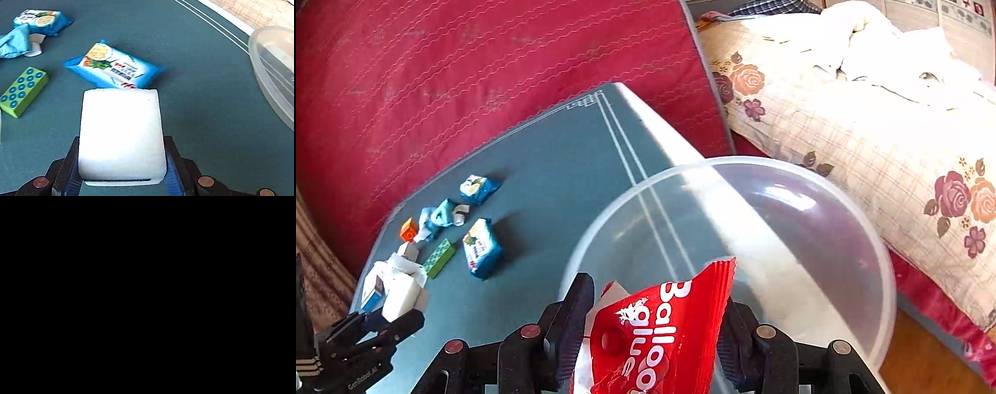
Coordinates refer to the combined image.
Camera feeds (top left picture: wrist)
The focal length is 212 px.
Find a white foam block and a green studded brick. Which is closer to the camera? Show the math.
White foam block: pixel (122, 135), depth ≈ 10.5 cm
Green studded brick: pixel (23, 91), depth ≈ 20.9 cm
Comparison: 10.5 < 20.9
Answer: white foam block
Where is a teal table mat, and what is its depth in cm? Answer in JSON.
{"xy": [192, 52], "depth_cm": 27.2}
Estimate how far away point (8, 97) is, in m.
0.20
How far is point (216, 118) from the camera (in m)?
0.20
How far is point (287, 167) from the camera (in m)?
0.16
